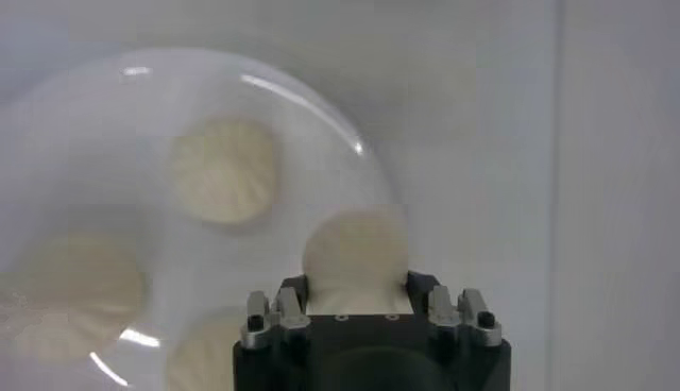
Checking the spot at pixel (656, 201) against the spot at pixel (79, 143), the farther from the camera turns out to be the spot at pixel (656, 201).
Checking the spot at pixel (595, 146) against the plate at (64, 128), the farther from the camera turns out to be the spot at pixel (595, 146).
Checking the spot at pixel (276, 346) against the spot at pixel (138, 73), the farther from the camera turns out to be the spot at pixel (138, 73).
